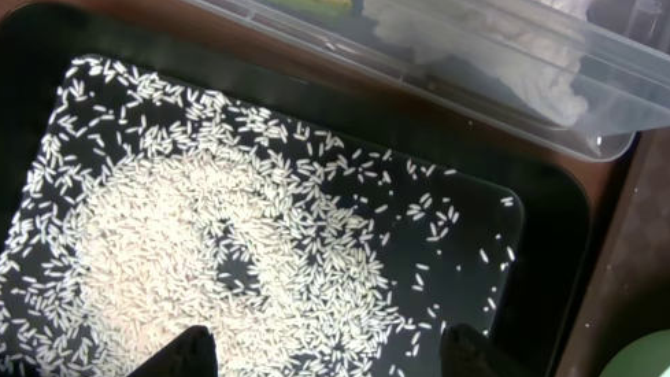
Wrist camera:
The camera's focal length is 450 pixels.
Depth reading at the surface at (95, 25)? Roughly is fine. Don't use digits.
two hundred nine millimetres
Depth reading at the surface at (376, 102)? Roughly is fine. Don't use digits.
two hundred twenty-nine millimetres
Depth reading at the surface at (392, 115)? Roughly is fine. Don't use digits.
two hundred seventeen millimetres
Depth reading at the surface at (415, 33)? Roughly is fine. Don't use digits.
two hundred six millimetres
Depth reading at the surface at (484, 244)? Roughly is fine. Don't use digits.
two hundred twenty-eight millimetres
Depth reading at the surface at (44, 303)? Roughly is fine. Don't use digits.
two hundred sixteen millimetres
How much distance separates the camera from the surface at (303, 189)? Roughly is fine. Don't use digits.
two hundred twenty-four millimetres
